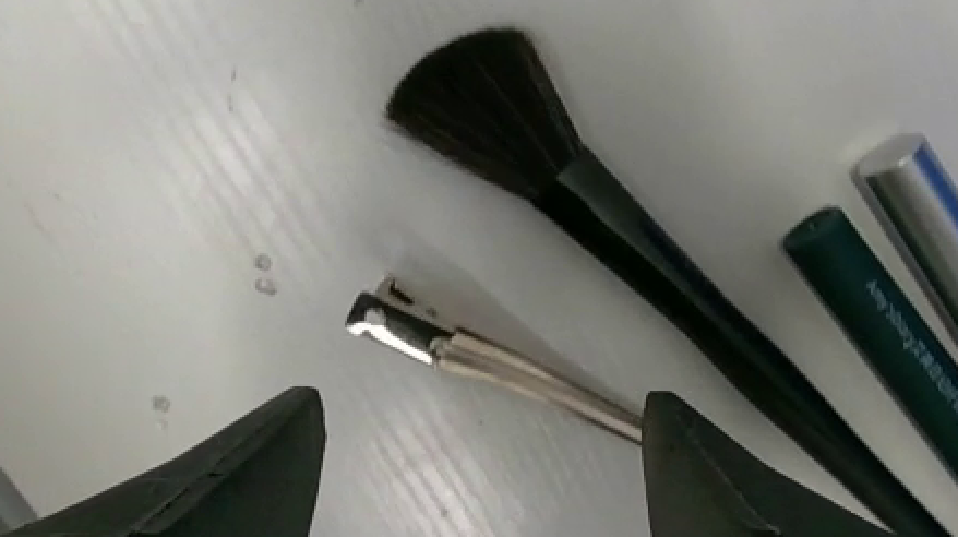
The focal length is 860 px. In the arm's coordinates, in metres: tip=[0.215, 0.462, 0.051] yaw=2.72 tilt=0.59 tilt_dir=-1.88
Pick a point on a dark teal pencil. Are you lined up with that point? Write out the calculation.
Dark teal pencil: at (825, 247)
Going straight down, the gripper lands at: (495, 351)
Offset right in the image: about 0.064 m
Offset up in the image: about 0.024 m
Image right, in the arm's axes = (cos(yaw), sin(yaw)) = (cos(2.72), sin(2.72)) = (-0.912, 0.409)
Image up, in the arm's axes = (-sin(yaw), cos(yaw)) = (-0.409, -0.912)
Move = offset right * image right + offset up * image up = 0.064 * (-0.912, 0.409) + 0.024 * (-0.409, -0.912) = (-0.068, 0.004) m
Goal = tip + move = (0.215, 0.462) + (-0.068, 0.004) = (0.147, 0.466) m
Length of the move = sqrt((-0.068)^2 + 0.004^2) = 0.068 m
Lined up (within 0.02 m)? 0.068 >= 0.02, so no
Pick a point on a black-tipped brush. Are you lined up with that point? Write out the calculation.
Black-tipped brush: at (481, 101)
Going straight down, the gripper lands at: (495, 351)
Offset right in the image: about -0.002 m
Offset up in the image: about 0.051 m
Image right, in the arm's axes = (cos(yaw), sin(yaw)) = (cos(2.72), sin(2.72)) = (-0.912, 0.409)
Image up, in the arm's axes = (-sin(yaw), cos(yaw)) = (-0.409, -0.912)
Move = offset right * image right + offset up * image up = -0.002 * (-0.912, 0.409) + 0.051 * (-0.409, -0.912) = (-0.019, -0.047) m
Goal = tip + move = (0.215, 0.462) + (-0.019, -0.047) = (0.196, 0.415) m
Length of the move = sqrt((-0.019)^2 + (-0.047)^2) = 0.051 m
Lined up (within 0.02 m)? 0.051 >= 0.02, so no
